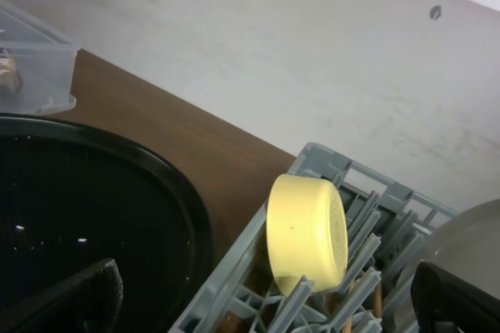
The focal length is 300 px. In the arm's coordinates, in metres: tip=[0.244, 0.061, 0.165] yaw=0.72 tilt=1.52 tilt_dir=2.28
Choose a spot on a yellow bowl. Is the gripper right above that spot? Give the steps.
Yellow bowl: at (306, 228)
Where the gripper would land: below the image
Gap right in the image ≈ 0.061 m
Gap up in the image ≈ 0.125 m
Image right, in the arm's axes = (cos(yaw), sin(yaw)) = (cos(0.72), sin(0.72)) = (0.752, 0.659)
Image up, in the arm's axes = (-sin(yaw), cos(yaw)) = (-0.659, 0.752)
Move = gap right × image right + gap up × image up = 0.061 × (0.752, 0.659) + 0.125 × (-0.659, 0.752) = (-0.037, 0.134) m
Target = tip + move = (0.244, 0.061) + (-0.037, 0.134) = (0.207, 0.195) m
Distance to move = √((-0.037)² + 0.134²) = 0.139 m
Lined up (within 0.02 m)? 0.139 ≥ 0.02, so no
